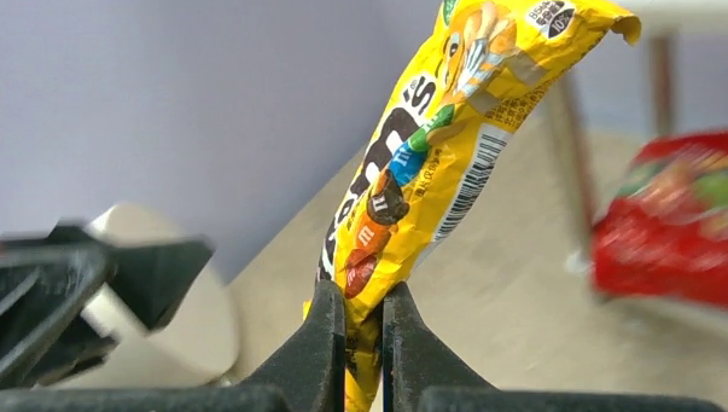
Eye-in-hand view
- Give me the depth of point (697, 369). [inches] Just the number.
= 17.8
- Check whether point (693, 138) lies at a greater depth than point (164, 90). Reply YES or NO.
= NO
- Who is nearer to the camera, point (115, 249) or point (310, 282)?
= point (115, 249)
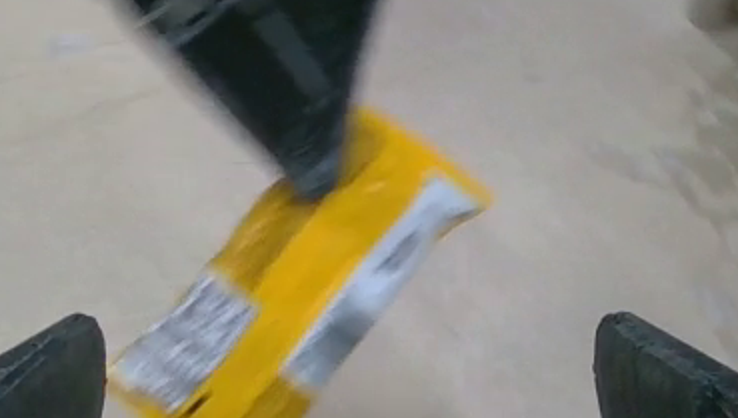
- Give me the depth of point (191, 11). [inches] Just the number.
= 7.5
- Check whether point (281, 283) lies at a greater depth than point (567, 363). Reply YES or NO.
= NO
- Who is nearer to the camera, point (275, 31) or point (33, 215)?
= point (275, 31)
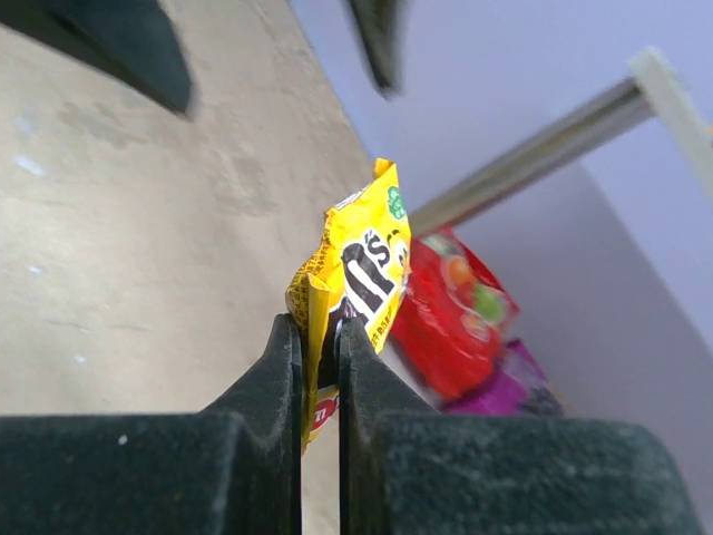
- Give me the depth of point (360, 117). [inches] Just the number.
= 29.0
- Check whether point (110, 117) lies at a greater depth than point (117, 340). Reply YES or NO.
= YES
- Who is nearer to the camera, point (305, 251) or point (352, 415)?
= point (352, 415)
